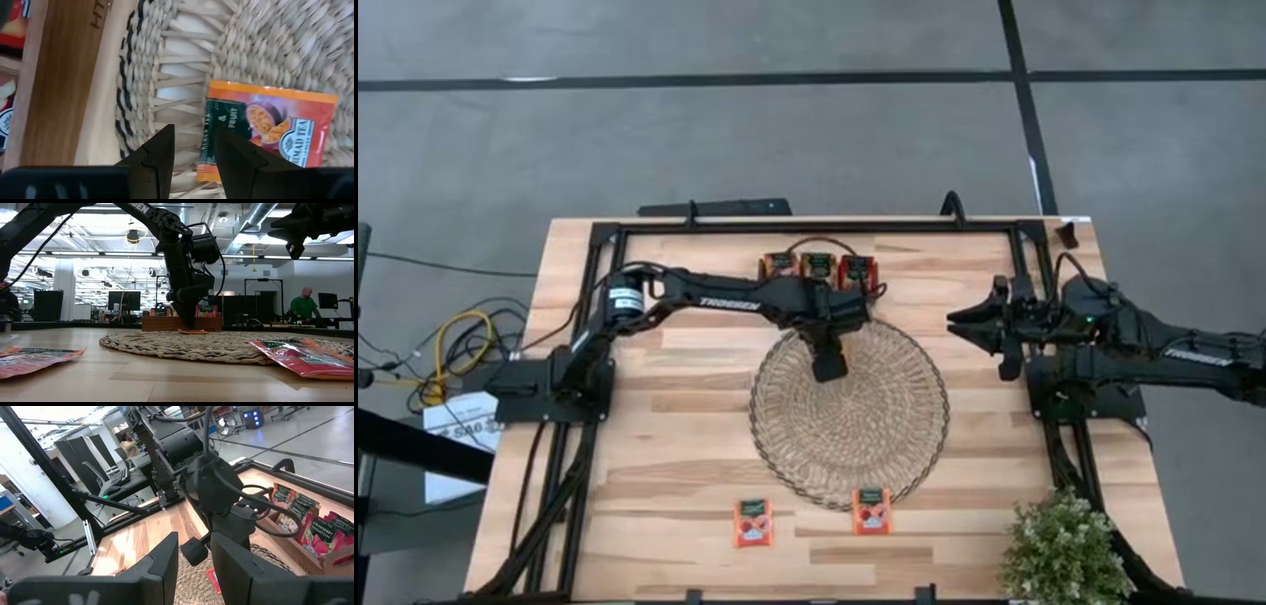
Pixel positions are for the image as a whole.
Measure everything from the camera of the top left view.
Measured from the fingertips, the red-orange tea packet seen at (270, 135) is 49 mm away.
